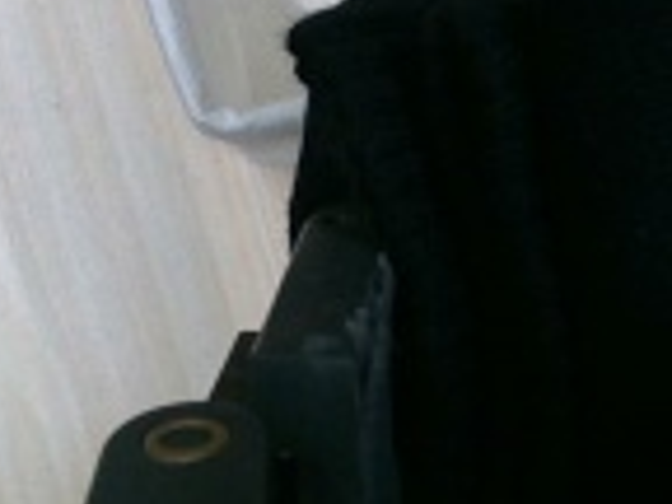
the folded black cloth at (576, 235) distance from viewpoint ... 3.3 inches
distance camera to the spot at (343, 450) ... 3.0 inches
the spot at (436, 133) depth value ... 3.5 inches
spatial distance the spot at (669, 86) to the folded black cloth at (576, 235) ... 0.6 inches
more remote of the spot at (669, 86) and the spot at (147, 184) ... The spot at (147, 184)
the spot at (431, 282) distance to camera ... 3.6 inches
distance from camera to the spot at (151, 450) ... 2.9 inches
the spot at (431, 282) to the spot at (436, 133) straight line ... 0.5 inches
